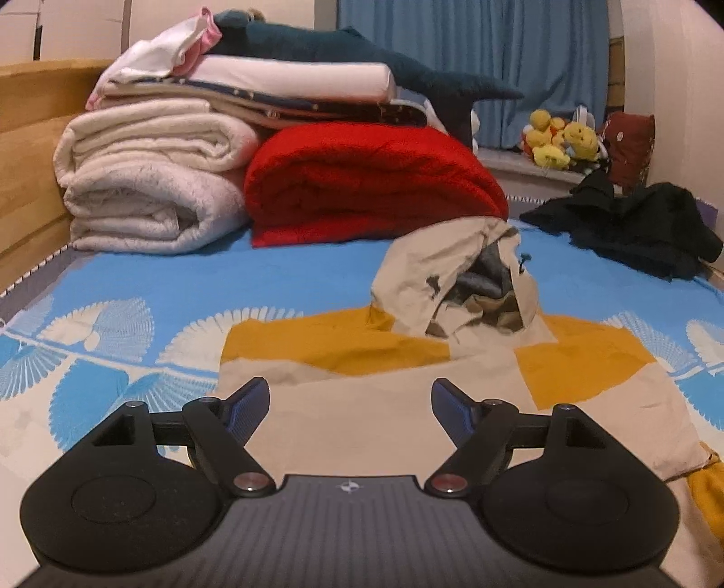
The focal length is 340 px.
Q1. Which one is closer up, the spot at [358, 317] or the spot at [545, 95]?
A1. spot at [358, 317]

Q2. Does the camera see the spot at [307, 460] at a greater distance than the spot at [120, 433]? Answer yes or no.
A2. yes

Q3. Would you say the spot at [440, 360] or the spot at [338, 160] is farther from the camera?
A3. spot at [338, 160]

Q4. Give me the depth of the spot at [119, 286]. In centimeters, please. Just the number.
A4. 56.4

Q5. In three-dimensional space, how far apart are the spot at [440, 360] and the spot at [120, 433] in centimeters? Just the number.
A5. 33.6

